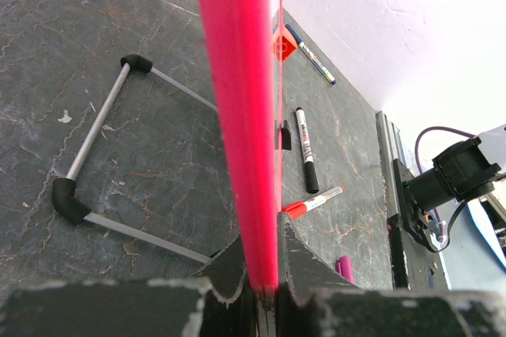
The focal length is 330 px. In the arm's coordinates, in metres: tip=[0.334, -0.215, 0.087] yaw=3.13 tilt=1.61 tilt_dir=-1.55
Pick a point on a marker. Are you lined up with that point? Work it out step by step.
Marker: pixel (309, 165)
Where the gripper would land if lowered vertically: (177, 284)
Error right in the picture: about 0.128 m
Error up in the picture: about 0.182 m
Picture right, in the arm's axes = (cos(yaw), sin(yaw)) = (cos(3.13), sin(3.13)) = (-1.000, 0.012)
Picture up, in the arm's axes = (-sin(yaw), cos(yaw)) = (-0.012, -1.000)
Move = error right * picture right + error up * picture up = 0.128 * (-1.000, 0.012) + 0.182 * (-0.012, -1.000) = (-0.130, -0.180) m
Goal = tip + move = (0.334, -0.215) + (-0.130, -0.180) = (0.204, -0.395) m
Length of the move = sqrt((-0.130)^2 + (-0.180)^2) = 0.222 m
Lined up (within 0.02 m)? 0.222 >= 0.02, so no
